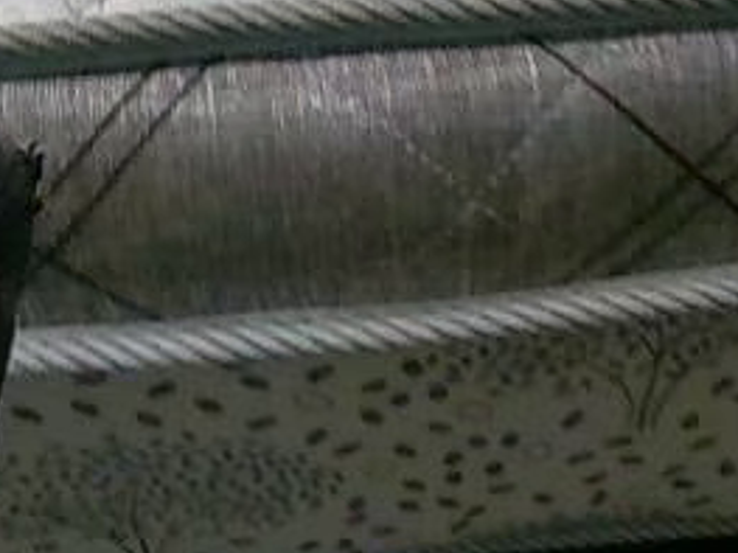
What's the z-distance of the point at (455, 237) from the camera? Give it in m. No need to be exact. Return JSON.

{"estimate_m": 0.25}

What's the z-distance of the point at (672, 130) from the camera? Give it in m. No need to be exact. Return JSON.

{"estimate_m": 0.25}

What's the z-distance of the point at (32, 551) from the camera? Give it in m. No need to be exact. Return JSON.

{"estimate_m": 0.33}

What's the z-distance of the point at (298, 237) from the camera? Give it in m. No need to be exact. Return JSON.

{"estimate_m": 0.25}

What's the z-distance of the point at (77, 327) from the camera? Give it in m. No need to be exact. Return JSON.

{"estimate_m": 0.26}

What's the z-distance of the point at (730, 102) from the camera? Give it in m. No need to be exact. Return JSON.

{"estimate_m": 0.25}

